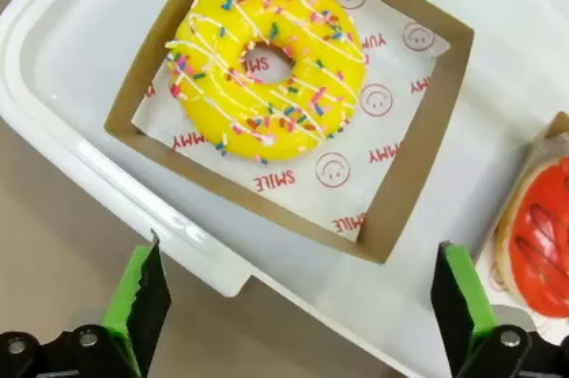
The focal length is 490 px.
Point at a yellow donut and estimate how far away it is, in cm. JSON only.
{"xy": [259, 121], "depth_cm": 21.5}
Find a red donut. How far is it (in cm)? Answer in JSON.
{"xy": [565, 241], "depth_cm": 22.7}
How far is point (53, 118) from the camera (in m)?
0.217
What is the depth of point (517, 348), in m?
0.085
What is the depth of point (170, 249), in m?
0.214
